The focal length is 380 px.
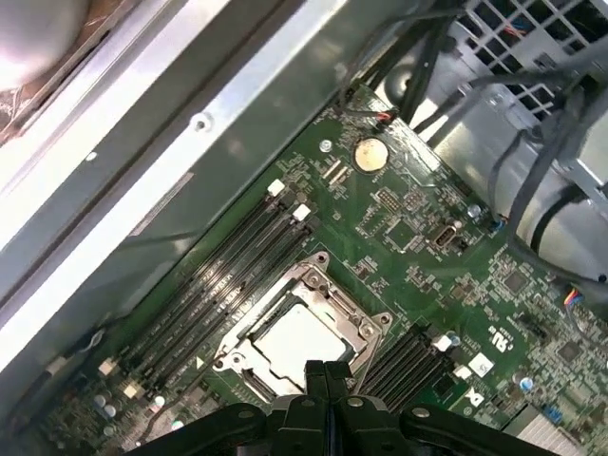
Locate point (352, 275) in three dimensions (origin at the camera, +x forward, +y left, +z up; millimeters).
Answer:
(240, -32, -26)

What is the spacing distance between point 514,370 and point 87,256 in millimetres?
260

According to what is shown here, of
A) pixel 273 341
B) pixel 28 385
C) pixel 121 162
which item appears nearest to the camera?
pixel 121 162

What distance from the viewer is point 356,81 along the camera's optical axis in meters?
0.230

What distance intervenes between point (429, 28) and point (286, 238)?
0.538ft

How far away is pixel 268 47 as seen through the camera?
8.4 centimetres

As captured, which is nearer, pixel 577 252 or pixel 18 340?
pixel 18 340

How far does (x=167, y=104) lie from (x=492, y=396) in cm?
26.2

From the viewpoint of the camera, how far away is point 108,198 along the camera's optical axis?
0.086 m

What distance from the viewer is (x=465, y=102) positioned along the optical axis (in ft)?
0.812

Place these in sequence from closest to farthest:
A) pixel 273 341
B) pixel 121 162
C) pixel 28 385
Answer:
pixel 121 162 → pixel 28 385 → pixel 273 341

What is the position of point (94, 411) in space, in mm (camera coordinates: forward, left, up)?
(244, 137, -117)

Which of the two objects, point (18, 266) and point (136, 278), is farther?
point (136, 278)

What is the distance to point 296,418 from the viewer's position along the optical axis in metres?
0.098

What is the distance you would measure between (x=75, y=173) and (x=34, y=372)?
5.65 inches

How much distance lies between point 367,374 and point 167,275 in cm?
14.3

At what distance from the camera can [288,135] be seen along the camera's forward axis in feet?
0.714

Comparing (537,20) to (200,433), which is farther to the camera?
(537,20)

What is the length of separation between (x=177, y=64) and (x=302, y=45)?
28mm

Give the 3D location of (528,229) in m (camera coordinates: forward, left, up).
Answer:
(0.250, -0.152, 0.003)

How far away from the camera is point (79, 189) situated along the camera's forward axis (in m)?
0.085

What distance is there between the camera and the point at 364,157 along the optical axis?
230 millimetres

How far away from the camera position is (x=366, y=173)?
0.235m
